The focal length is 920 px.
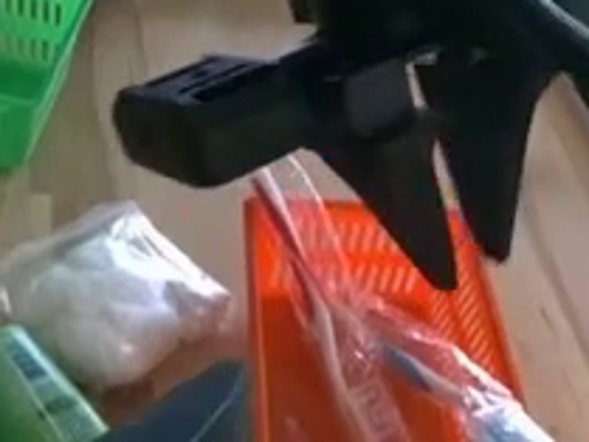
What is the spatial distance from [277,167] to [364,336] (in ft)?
0.281

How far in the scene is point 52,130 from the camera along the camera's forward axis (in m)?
0.519

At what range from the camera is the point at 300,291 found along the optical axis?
0.411 metres

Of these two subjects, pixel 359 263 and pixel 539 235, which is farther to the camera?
pixel 539 235

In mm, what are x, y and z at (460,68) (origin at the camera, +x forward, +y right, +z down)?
(275, 51, -46)

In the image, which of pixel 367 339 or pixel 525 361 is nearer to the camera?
pixel 367 339

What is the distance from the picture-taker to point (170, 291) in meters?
0.424

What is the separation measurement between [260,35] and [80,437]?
342 mm

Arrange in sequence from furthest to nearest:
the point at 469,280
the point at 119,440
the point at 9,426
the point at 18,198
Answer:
the point at 18,198, the point at 469,280, the point at 9,426, the point at 119,440

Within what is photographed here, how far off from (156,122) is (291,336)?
0.733 ft

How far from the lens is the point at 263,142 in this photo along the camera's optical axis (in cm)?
23.3

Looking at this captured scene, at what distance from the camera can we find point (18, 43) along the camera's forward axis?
538 millimetres

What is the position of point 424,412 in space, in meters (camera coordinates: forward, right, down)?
(0.421, 0.062, 0.090)

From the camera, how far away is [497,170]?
0.287m

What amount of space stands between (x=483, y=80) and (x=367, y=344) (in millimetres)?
167

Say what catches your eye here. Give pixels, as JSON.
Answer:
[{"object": "clear-wrapped stick", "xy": [412, 373]}]

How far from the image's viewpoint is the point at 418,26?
247mm

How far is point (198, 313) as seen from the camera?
422 millimetres
